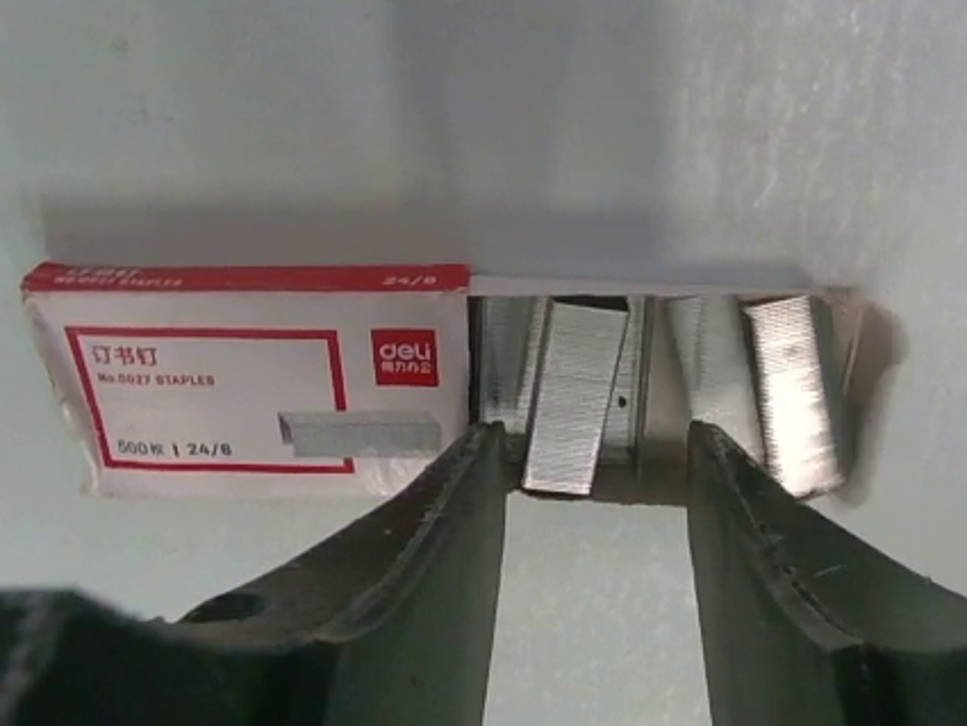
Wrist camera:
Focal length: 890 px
Q1. Please say distance from gripper finger tip until the open red-and-white staple box located at column 253, row 378.
[a] 6 cm [b] 3 cm [c] 2 cm
A1. [a] 6 cm

Q2. What distance lies between the staple strip located at column 579, row 394 and the tips of the gripper in cm? No need to be exact.
A2. 1 cm

